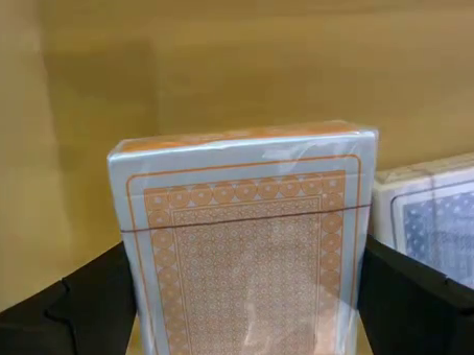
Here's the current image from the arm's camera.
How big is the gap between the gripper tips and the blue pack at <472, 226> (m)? 0.080 meters
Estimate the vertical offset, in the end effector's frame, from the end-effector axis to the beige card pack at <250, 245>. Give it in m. 0.013 meters up
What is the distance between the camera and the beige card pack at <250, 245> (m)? 0.087 meters
